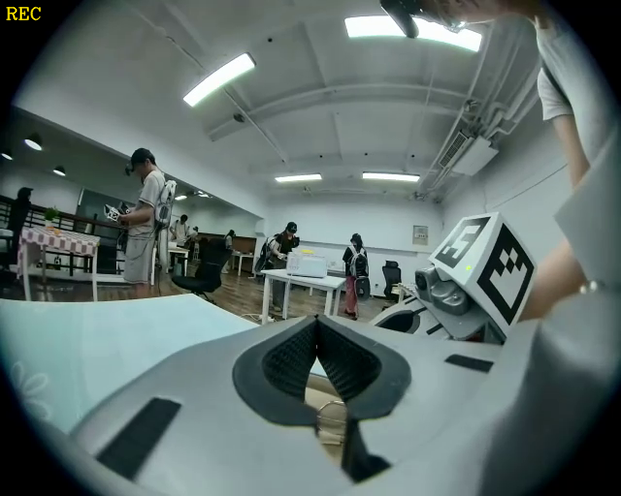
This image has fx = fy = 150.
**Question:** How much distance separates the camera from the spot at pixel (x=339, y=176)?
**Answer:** The estimated depth of the spot at pixel (x=339, y=176) from the camera is 3.69 m.

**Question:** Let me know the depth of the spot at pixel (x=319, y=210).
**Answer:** The distance between the camera and the spot at pixel (x=319, y=210) comes out to 4.39 m.

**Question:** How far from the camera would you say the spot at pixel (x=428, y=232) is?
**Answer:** From the lens, the spot at pixel (x=428, y=232) is about 3.46 m away.

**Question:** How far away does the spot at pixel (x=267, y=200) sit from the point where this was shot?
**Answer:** In this image, the depth of the spot at pixel (x=267, y=200) is roughly 4.87 m.

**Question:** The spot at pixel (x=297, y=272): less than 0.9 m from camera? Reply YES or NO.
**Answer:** NO

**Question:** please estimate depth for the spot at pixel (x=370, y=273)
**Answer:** In camera coordinates, the spot at pixel (x=370, y=273) has a depth of 3.88 m.

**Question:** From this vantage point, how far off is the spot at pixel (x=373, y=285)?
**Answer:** In camera coordinates, the spot at pixel (x=373, y=285) has a depth of 3.82 m.

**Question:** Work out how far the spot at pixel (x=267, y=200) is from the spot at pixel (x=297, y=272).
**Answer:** distance from the spot at pixel (x=267, y=200) to the spot at pixel (x=297, y=272) is roughly 4.06 m

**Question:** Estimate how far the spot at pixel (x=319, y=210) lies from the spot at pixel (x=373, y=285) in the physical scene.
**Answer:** The spot at pixel (x=373, y=285) and the spot at pixel (x=319, y=210) sit about 2.69 m from each other.

